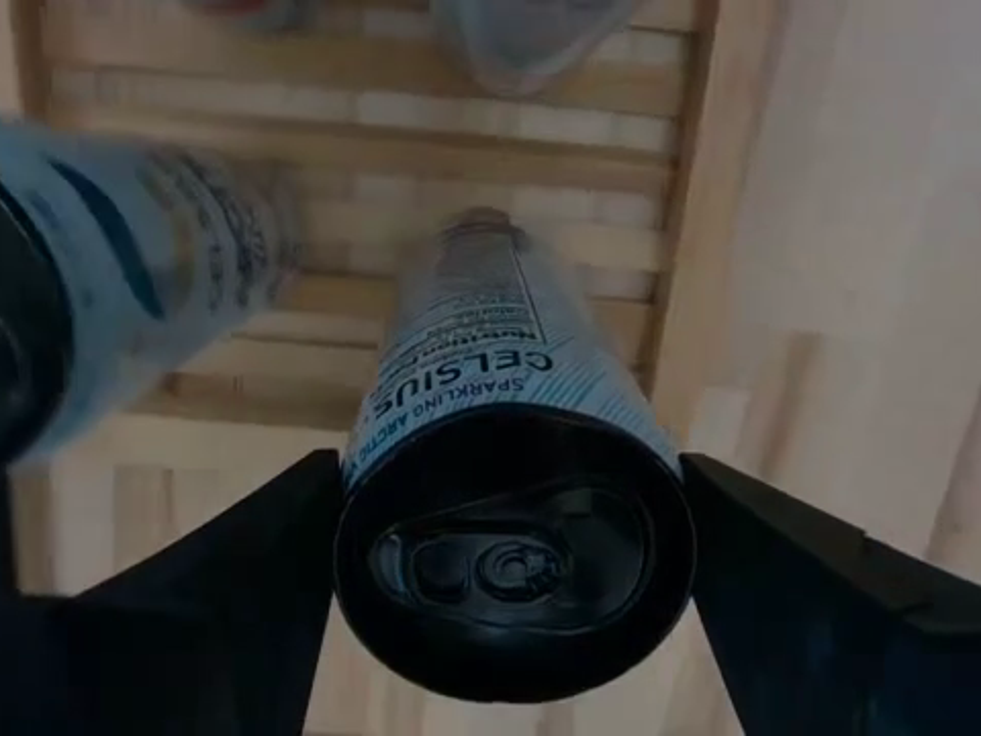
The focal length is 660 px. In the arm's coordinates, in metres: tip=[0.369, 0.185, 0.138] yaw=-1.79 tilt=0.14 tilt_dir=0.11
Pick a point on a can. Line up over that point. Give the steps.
Can: at (516, 538)
Going straight down, the gripper lands at: (525, 489)
Gap right in the image: about -0.002 m
Gap up in the image: about -0.001 m
Image right, in the arm's axes = (cos(yaw), sin(yaw)) = (cos(-1.79), sin(-1.79)) = (-0.217, -0.976)
Image up, in the arm's axes = (-sin(yaw), cos(yaw)) = (0.976, -0.217)
Move = gap right * image right + gap up * image up = -0.002 * (-0.217, -0.976) + (-0.001) * (0.976, -0.217) = (-0.001, 0.002) m
New position = tip + move = (0.369, 0.185) + (-0.001, 0.002) = (0.368, 0.187) m
Distance to move = sqrt((-0.001)^2 + 0.002^2) = 0.002 m
Lined up already (within 0.02 m)? 0.002 < 0.02, so yes
